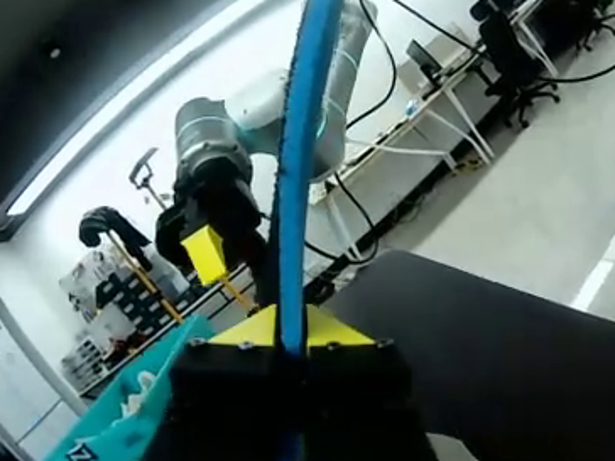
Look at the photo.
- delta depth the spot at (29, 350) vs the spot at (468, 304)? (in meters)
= 2.14
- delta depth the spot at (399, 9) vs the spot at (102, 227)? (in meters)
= 0.76
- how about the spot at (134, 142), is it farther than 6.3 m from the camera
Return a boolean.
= False
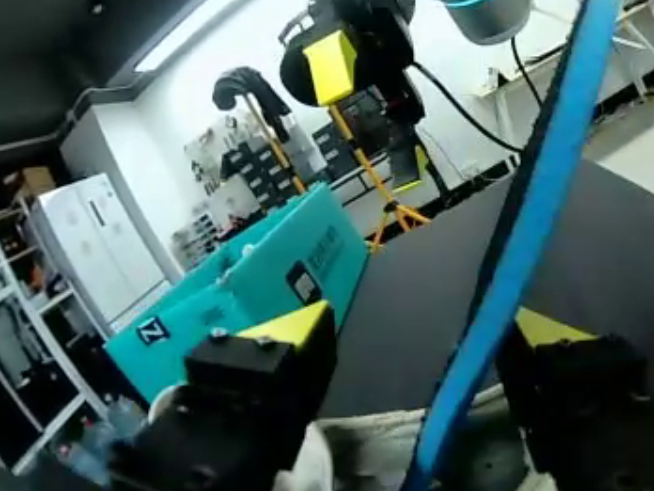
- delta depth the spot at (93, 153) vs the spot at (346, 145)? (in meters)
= 0.45
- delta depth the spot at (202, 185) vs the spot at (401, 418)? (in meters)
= 3.66
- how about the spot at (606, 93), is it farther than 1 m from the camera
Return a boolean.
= True
